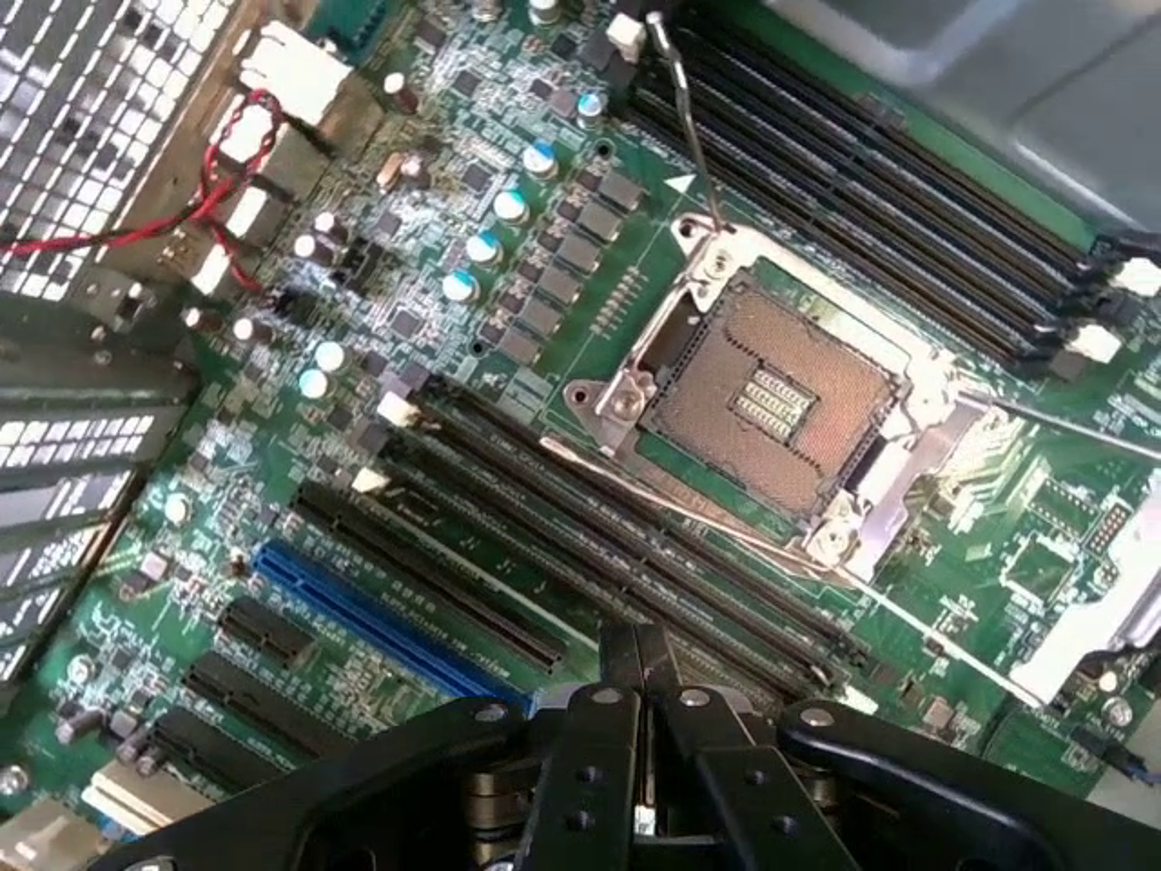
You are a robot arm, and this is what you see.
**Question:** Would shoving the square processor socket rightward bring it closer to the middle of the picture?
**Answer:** no

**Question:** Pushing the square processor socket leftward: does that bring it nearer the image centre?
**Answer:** yes

